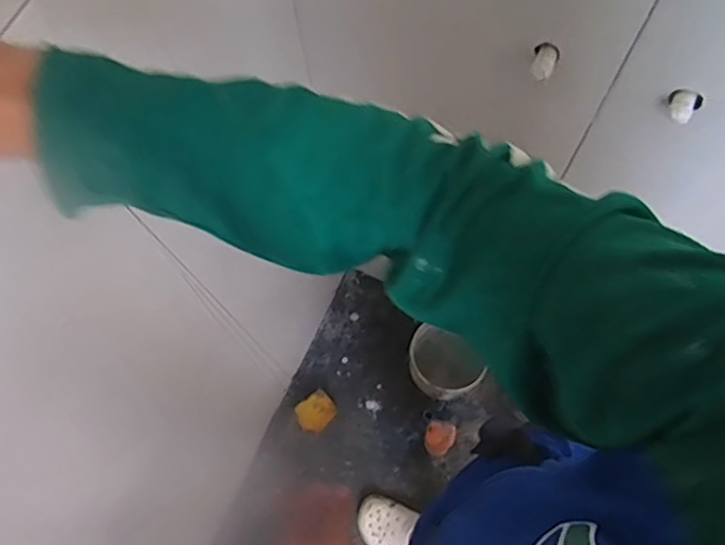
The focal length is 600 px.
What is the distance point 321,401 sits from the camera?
1479 mm

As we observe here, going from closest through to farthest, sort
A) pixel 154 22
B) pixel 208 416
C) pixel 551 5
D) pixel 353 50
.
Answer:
pixel 154 22
pixel 551 5
pixel 353 50
pixel 208 416

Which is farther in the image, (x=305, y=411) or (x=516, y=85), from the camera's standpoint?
(x=305, y=411)

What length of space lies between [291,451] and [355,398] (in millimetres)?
203

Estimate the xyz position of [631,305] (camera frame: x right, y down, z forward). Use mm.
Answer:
(117, 14, 260)

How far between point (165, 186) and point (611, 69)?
501 mm

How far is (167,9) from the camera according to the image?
51.3 cm

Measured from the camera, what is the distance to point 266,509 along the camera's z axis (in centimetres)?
145.6

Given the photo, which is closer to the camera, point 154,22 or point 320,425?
point 154,22

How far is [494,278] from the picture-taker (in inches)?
12.12

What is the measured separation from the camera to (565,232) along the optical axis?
287 millimetres

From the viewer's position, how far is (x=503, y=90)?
2.203 ft

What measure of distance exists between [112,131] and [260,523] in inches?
53.29

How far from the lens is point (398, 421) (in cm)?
151.2

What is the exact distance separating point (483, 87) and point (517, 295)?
0.44m

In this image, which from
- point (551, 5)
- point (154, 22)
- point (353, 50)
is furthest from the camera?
point (353, 50)

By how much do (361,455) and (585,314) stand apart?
1282 mm

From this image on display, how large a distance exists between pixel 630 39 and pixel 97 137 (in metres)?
0.51

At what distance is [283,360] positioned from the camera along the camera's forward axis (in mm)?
1462

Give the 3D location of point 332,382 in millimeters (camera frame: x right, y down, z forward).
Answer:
(-75, 277, 1508)

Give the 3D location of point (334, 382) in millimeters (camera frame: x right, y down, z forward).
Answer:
(-71, 279, 1508)

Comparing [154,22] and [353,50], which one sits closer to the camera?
[154,22]

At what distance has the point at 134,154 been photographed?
11.40 inches
